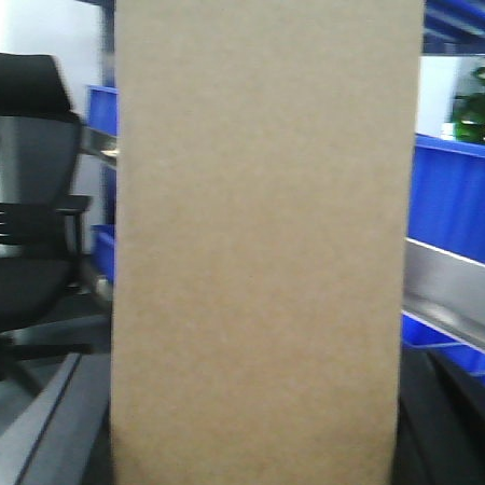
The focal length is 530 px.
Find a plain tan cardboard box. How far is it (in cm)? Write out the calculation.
Location: (262, 260)
Endpoints: (117, 256), (402, 260)
Apparent size = √((402 − 117)² + (260 − 256)²) = 285 px
Real size ≈ 4.7 cm
Distance from the camera = focal length × real size ÷ apparent size = 530 × 4.7 ÷ 285 = 8.7 cm
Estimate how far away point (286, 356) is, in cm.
8.8
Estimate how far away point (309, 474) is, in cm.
8.8
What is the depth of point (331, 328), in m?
0.09
